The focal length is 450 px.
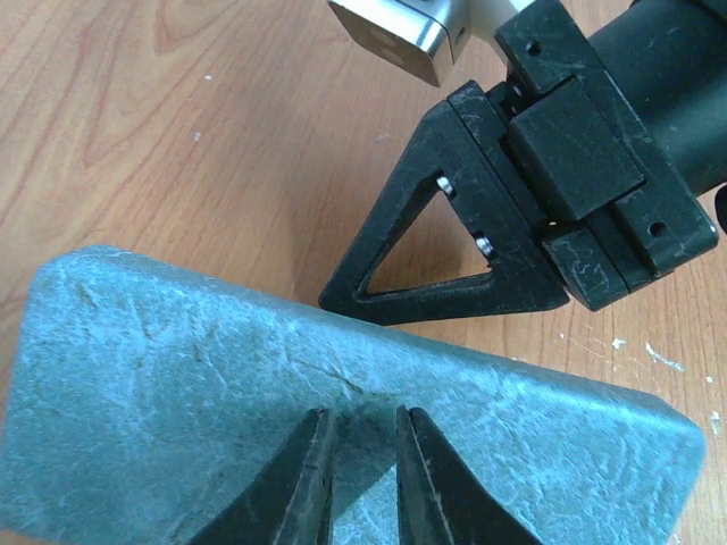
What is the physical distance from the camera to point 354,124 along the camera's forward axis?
0.216 metres

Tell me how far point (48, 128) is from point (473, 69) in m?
0.216

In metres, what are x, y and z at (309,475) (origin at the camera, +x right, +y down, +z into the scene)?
(-0.008, 0.031, 0.068)

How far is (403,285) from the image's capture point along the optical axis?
0.607 ft

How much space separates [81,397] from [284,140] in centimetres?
14.0

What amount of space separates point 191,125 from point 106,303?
121mm

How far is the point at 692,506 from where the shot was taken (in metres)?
0.175

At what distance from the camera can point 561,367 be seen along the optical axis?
188 millimetres

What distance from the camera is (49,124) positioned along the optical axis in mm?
174

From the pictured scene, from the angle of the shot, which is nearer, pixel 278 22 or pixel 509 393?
pixel 509 393

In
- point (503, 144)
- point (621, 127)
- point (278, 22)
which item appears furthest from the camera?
point (278, 22)

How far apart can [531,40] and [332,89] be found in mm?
144

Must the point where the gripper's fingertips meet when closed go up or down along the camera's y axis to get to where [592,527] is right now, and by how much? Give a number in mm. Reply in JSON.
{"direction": "down", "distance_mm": 24}

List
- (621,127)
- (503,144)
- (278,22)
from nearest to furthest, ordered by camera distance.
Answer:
1. (621,127)
2. (503,144)
3. (278,22)

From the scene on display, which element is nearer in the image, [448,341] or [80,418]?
[80,418]

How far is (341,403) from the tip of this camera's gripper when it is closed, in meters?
0.009

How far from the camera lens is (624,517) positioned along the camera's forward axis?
0.101 meters

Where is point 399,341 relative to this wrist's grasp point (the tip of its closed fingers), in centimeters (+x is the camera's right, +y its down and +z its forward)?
(0.7, -2.0, 0.3)

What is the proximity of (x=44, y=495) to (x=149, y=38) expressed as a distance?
196 mm

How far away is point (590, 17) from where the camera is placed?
0.319 metres

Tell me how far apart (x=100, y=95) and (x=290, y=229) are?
9.9 centimetres

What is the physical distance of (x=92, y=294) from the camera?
9.5 centimetres

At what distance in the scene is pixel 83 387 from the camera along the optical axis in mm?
94

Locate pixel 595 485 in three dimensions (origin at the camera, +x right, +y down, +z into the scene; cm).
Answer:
(5.4, 4.8, 10.0)

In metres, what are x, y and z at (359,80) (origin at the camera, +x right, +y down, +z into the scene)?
(0.000, -0.100, 0.230)

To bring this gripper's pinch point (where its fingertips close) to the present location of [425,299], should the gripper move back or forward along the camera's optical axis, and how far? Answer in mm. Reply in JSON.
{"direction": "forward", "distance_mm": 47}

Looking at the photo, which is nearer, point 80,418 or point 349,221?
point 80,418
